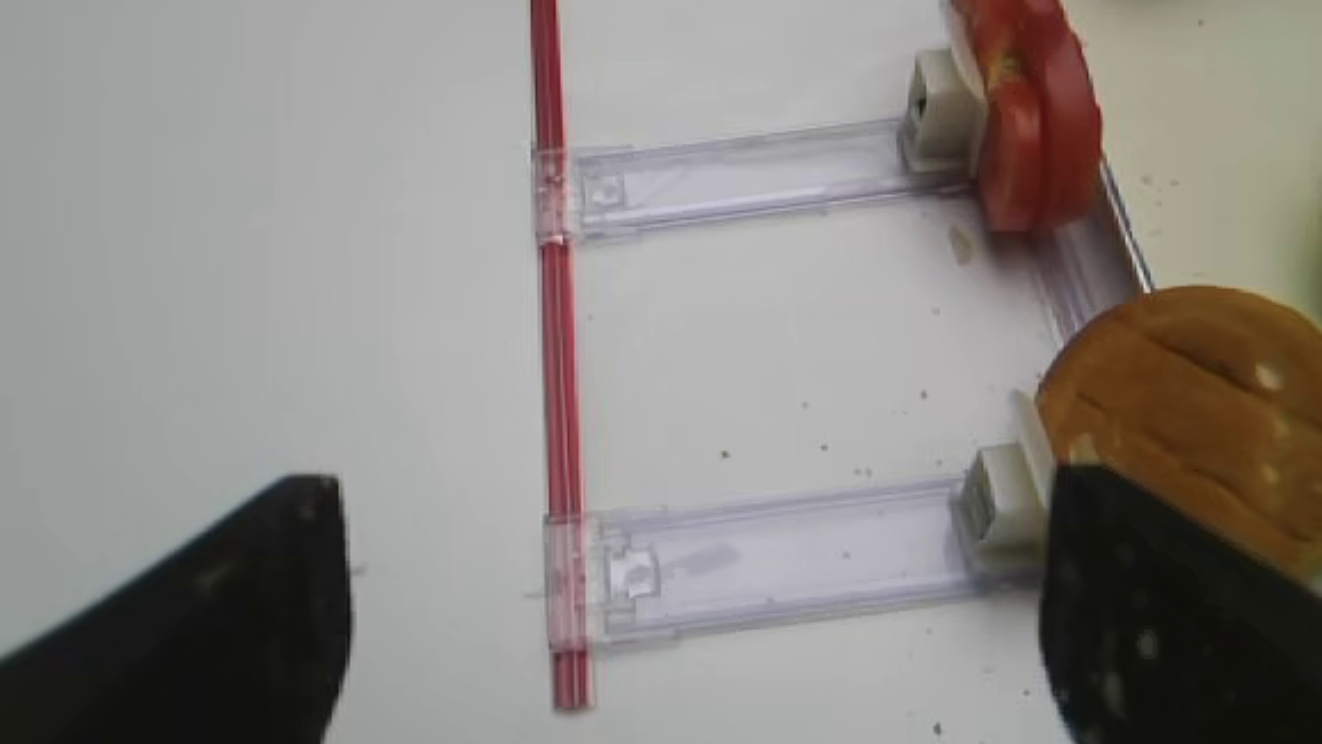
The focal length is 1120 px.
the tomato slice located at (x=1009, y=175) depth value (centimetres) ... 33.8
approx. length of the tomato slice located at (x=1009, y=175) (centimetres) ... 4.6
